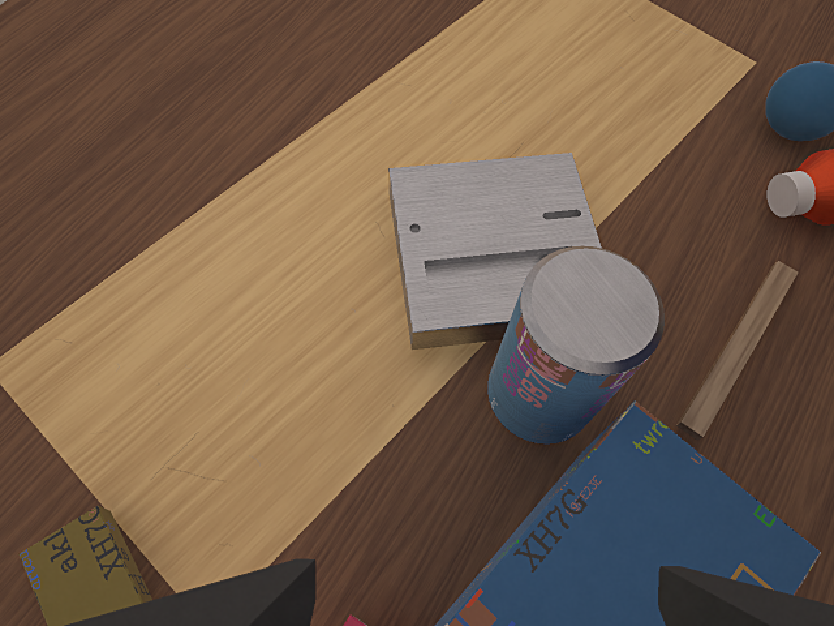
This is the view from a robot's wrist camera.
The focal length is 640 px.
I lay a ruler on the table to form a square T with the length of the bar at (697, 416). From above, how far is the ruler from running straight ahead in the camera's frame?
Approximately 52°.
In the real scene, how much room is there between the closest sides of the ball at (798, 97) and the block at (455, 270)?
Approximately 6.4 inches.
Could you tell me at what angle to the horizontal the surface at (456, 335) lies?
Approximately 90°.
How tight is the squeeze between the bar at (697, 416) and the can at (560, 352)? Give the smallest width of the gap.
Approximately 2.0 inches.
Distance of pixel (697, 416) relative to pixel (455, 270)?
Approximately 6.8 inches.
